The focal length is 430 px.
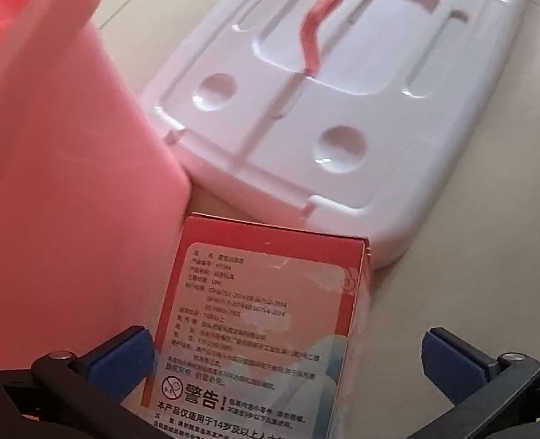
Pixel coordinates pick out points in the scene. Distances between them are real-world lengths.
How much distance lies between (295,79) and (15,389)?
0.22 meters

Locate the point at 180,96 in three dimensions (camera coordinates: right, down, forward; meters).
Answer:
(-0.057, -0.077, 0.258)

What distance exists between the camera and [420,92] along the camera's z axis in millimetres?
222

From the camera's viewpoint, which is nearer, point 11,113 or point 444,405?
point 11,113

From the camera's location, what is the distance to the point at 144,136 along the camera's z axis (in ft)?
0.66

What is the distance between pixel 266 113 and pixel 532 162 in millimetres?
155

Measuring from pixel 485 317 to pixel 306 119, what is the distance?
0.14 metres

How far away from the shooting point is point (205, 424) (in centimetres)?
13.7

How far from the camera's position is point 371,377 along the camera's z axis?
0.19 m

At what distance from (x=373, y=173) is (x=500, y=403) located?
0.503ft

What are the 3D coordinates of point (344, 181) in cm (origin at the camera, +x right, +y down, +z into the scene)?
(3.8, -1.9, 21.3)

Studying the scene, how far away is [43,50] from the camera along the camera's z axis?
0.12 meters

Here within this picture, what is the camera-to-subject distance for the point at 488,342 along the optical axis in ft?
0.59

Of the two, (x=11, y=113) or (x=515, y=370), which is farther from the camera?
(x=11, y=113)

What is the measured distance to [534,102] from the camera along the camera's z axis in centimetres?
21.6

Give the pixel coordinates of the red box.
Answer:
(267,330)

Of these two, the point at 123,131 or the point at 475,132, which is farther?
the point at 475,132

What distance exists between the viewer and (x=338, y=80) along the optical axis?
0.776ft
